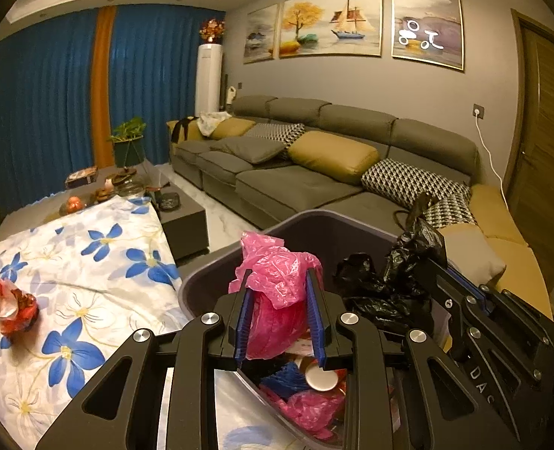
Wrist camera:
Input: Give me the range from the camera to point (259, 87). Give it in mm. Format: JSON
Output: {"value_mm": 2382}
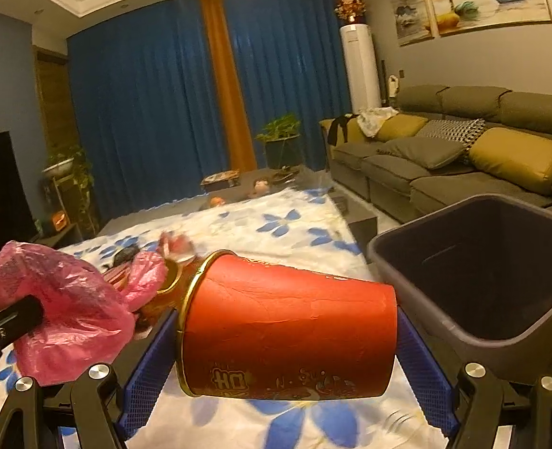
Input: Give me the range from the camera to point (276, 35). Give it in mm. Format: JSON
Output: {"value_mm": 2819}
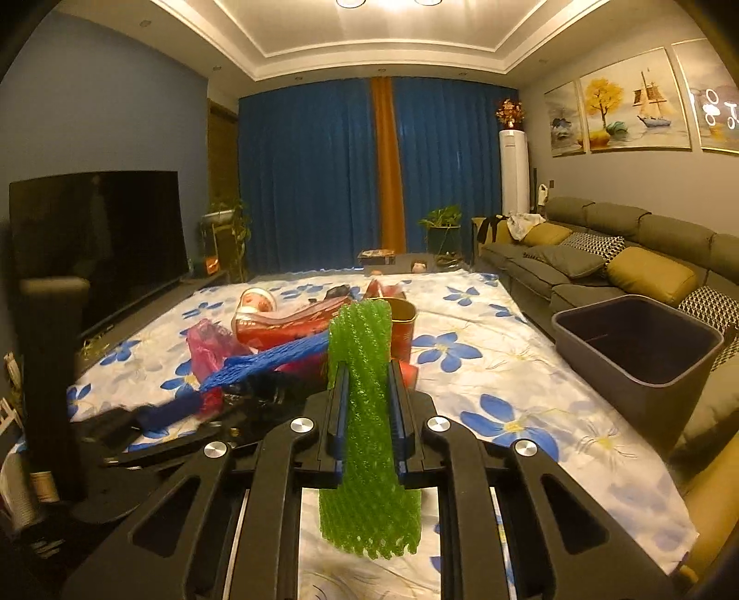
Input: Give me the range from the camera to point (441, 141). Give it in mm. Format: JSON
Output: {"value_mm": 2886}
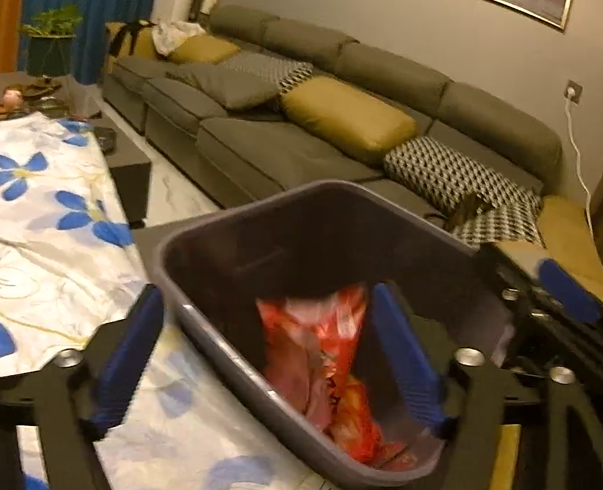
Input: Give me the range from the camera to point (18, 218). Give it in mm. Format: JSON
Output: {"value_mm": 242}
